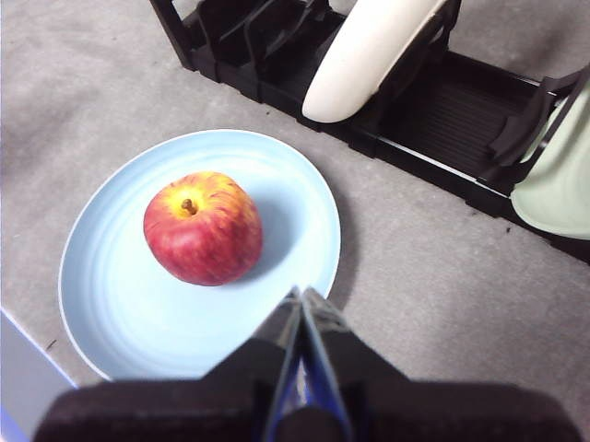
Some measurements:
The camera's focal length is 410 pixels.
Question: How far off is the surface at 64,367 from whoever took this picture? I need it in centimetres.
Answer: It's about 28.7cm away.

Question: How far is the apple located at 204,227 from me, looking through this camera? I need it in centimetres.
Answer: That's 24.3cm.

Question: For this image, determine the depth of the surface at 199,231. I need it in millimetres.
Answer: I'd say 242mm.

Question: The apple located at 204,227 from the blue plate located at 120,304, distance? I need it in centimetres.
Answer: It comes to 10.5cm.

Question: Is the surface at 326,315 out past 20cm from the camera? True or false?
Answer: False.

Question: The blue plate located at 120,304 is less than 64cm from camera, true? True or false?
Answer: True.

